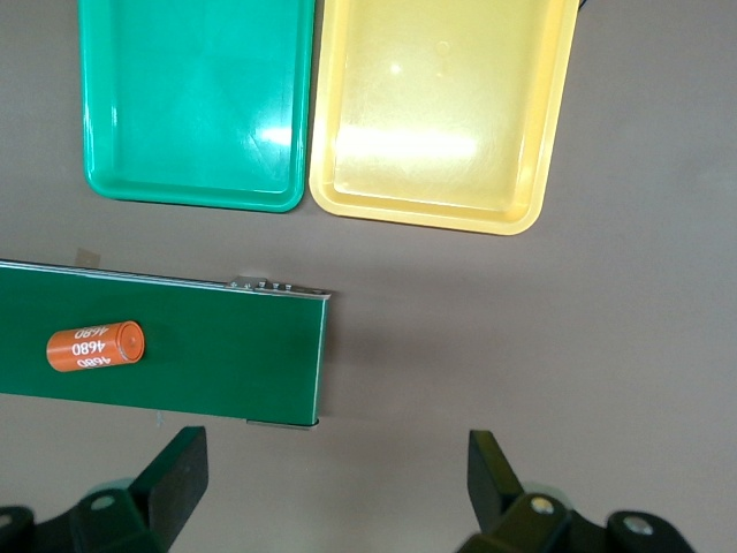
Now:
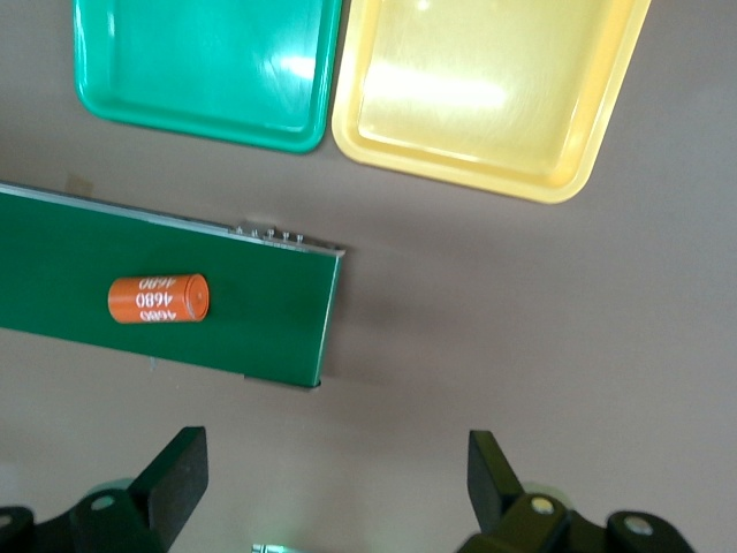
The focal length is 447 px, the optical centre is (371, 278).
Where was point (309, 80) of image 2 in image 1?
[287, 148]
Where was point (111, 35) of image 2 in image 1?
[114, 126]
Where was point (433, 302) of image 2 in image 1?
[417, 336]
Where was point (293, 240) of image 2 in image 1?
[282, 289]
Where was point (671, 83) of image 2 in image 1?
[601, 123]
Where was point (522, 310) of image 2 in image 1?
[500, 335]
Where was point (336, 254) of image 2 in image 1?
[323, 297]
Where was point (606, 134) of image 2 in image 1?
[552, 171]
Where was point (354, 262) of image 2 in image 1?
[341, 305]
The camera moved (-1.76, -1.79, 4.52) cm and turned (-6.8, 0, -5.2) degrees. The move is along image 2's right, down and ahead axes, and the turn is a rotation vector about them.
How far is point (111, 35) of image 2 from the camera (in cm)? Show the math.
Same point in image 1: (114, 126)
Lens distortion: small
Corrected for the turn = (114, 126) rotated by (6.8, 0, 5.2) degrees = (118, 40)
Parallax in x = 118 - 111 = 7 px, too small to triangulate
Estimated depth ≈ 44.8 cm
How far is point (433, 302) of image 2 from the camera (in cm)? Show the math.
Same point in image 1: (417, 336)
Lens distortion: small
Corrected for the turn = (417, 336) rotated by (6.8, 0, 5.2) degrees = (414, 287)
Parallax in x = 414 - 433 = -19 px
Pixels from centre = 414 - 371 = 43 px
Depth = (focal length * move right - pixels from centre * move ahead) / parallax = (447 * (-1.76) - 43 * 4.52) / (-19) = (-786.72 - 194.36) / (-19) = -981.08 / (-19) = 51.6 cm
